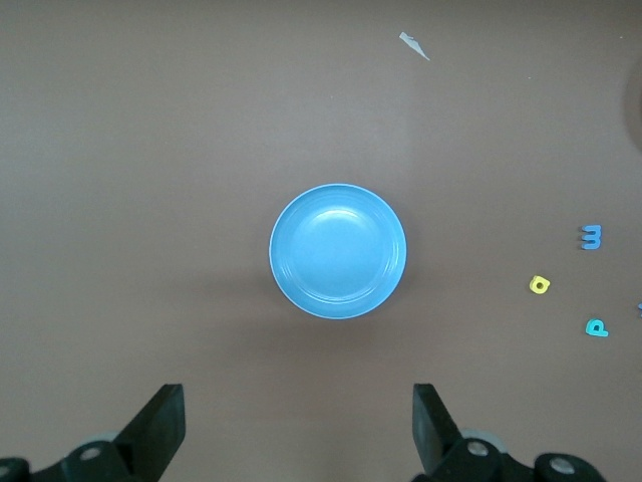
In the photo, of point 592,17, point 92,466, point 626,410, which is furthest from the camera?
point 626,410

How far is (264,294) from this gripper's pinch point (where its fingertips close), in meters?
0.433

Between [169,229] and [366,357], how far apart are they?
14.08 inches

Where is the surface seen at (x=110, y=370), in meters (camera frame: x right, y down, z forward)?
(-0.333, 0.194, 0.602)

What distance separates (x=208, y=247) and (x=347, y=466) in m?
0.416

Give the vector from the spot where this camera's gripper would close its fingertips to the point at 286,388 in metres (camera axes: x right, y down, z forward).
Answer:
(-0.049, 0.161, 0.444)

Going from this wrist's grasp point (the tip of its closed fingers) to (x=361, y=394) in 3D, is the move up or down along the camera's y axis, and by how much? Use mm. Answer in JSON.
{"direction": "down", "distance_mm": 172}

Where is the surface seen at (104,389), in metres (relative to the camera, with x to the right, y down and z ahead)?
(-0.345, 0.226, 0.605)

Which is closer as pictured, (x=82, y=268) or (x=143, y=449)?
(x=143, y=449)

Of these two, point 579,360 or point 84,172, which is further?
point 579,360

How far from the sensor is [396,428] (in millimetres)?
618

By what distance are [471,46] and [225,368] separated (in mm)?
600

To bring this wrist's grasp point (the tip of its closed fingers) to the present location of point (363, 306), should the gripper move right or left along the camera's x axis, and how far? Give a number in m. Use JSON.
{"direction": "right", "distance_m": 0.068}

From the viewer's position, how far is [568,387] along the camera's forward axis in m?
0.614

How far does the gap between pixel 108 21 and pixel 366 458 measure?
0.759 meters

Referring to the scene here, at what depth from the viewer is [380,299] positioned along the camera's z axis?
1.861 feet

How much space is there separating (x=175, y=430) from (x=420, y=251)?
19.22 inches

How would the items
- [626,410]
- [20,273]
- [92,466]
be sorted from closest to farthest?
[92,466] → [20,273] → [626,410]

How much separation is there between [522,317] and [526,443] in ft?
0.692

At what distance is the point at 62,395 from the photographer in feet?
1.988

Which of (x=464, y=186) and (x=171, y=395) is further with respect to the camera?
(x=464, y=186)

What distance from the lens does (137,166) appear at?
0.564 metres

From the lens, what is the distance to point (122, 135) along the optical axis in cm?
55.8

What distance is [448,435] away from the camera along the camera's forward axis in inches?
4.51

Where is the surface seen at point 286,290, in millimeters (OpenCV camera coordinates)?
(-55, 66, 566)

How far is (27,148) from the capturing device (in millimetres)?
559

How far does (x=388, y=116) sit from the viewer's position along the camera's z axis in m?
0.559
